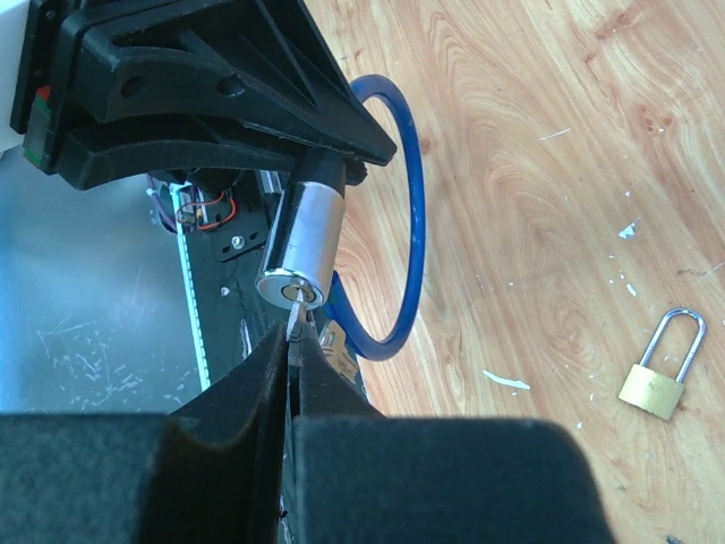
**Point (x=265, y=49) is how far from the camera?
a: 42cm
b: 18cm
c: 27cm**
b

**Taking 90cm as the threshold, is point (x=531, y=257) beyond it from the camera?
a: Yes
b: No**
b

**Which one is more in the foreground, point (x=673, y=477) or point (x=303, y=332)?
a: point (x=673, y=477)
b: point (x=303, y=332)**
b

**Is point (x=559, y=206) more remote from the camera than point (x=598, y=515)?
a: No
b: Yes**
b

**I'm wondering how far point (x=598, y=515) is from point (x=673, y=477).
a: 36cm
b: 57cm
c: 88cm**
a

